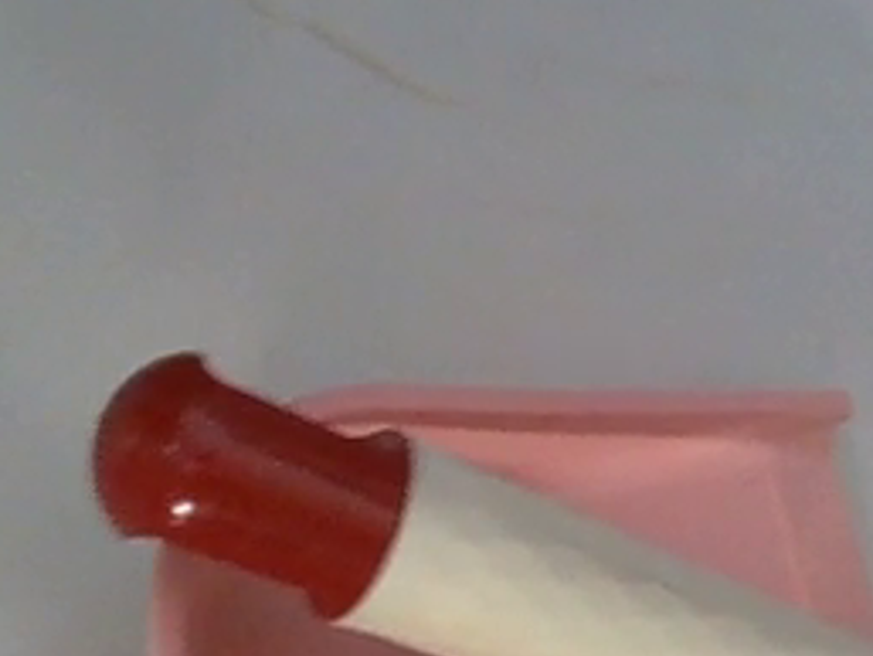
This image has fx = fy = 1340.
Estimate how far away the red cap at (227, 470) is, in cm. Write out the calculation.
True size ≈ 3.3 cm
Edges: (100, 421), (390, 535)
Size in the image = √((390 − 100)² + (535 − 421)²) = 312 px
Distance = focal length × true size ÷ size in the image = 1340 × 3.3 ÷ 312 = 14.2 cm
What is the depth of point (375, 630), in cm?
15.3
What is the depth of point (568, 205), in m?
0.244
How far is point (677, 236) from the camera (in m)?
0.251
